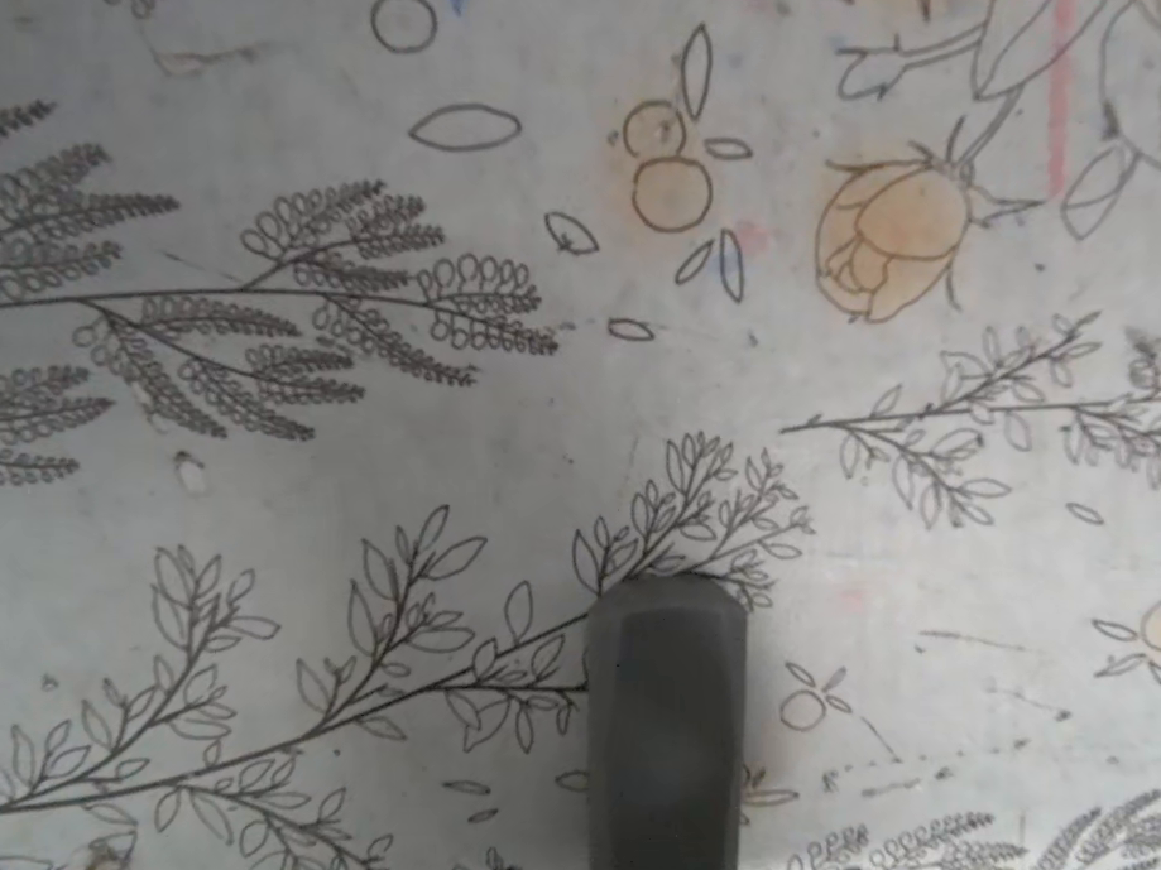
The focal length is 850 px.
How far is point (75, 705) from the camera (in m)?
0.100
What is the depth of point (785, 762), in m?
0.113
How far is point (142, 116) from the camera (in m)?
0.085
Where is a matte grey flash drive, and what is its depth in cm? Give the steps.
Position in the image: (670, 625)
Edge pixels: (588, 790), (737, 794)
Span in pixels = √((737 - 588)² + (794 - 790)²) = 149 px
Physical span ≈ 1.8 cm
Depth = focal length × physical span / span in pixels = 850 × 1.8 / 149 = 10.3 cm
